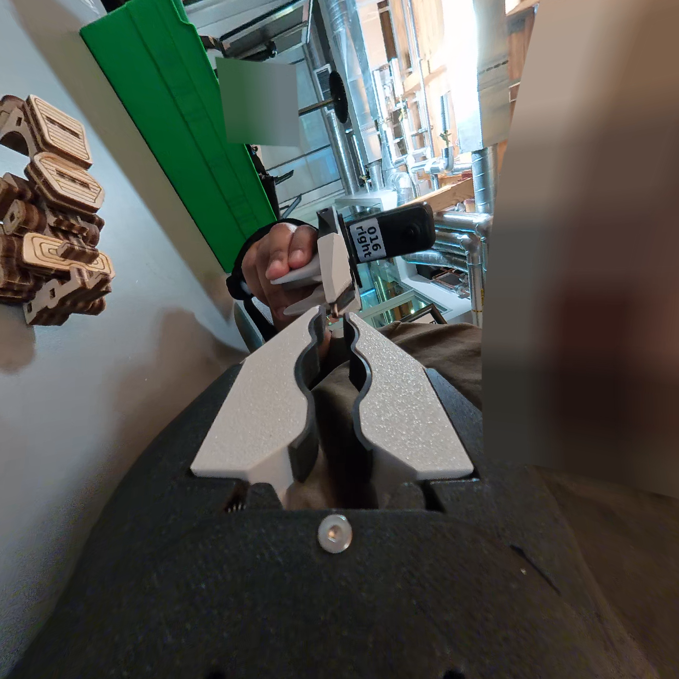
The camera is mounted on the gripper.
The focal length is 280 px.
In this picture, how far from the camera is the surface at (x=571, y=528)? 7.6 inches
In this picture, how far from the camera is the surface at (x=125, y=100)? 11.8 inches
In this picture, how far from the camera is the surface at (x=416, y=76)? 137.0 inches
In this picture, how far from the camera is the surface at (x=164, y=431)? 2.9 inches
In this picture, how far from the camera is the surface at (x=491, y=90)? 84.2 inches
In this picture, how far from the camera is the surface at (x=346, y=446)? 10.5 inches
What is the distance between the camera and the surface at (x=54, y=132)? 3.8 inches
